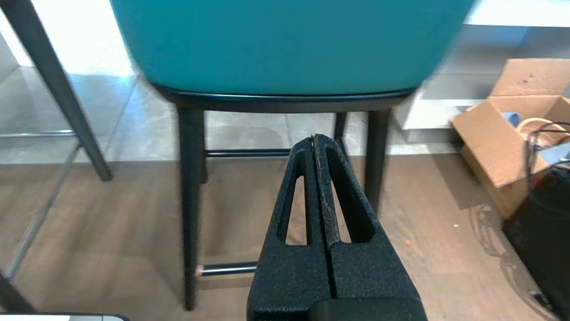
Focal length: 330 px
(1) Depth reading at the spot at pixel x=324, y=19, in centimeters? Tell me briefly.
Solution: Approximately 28 cm.
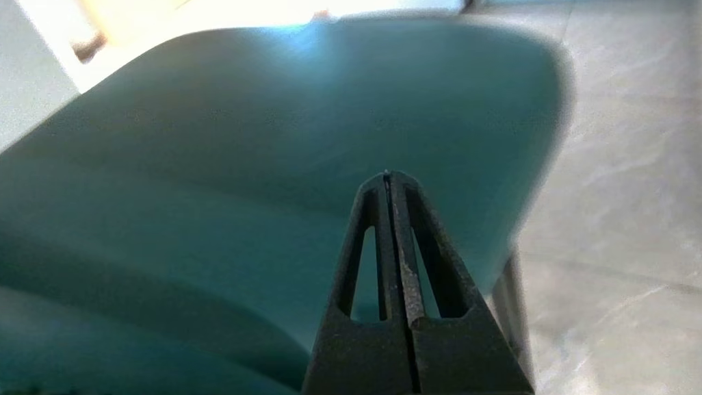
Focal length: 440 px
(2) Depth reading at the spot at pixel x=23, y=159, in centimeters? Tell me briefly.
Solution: Approximately 33 cm.
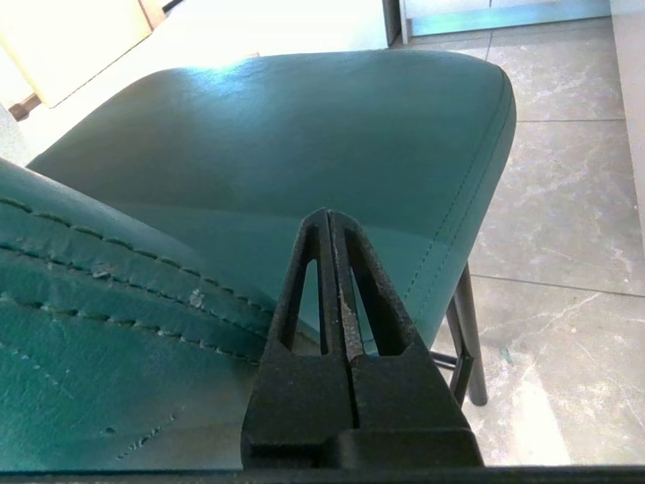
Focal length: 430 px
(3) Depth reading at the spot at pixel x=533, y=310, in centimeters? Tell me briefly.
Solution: Approximately 86 cm.
